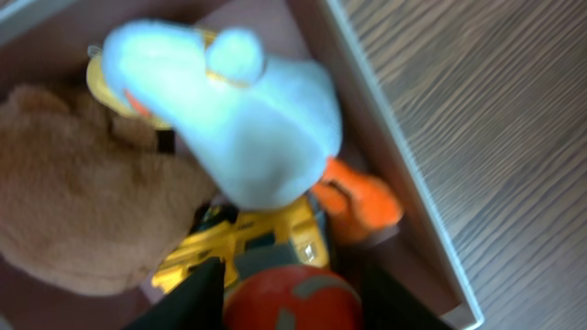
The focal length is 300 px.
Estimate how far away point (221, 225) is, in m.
0.17
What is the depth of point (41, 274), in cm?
12.4
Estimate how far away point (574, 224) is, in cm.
21.9
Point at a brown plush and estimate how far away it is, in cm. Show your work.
Location: (101, 197)
Opposite edges: (37, 277), (125, 118)
Apparent size = sqrt((125 - 37)**2 + (277 - 118)**2) = 182 px
Physical size ~ 8.1 cm
Distance from the camera = focal length * physical size / apparent size = 300 * 8.1 / 182 = 13.4 cm
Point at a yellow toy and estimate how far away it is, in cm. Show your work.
Location: (271, 238)
Opposite edges: (160, 266), (320, 231)
Apparent size = sqrt((320 - 160)**2 + (266 - 231)**2) = 164 px
Physical size ~ 8.9 cm
Distance from the camera = focal length * physical size / apparent size = 300 * 8.9 / 164 = 16.3 cm
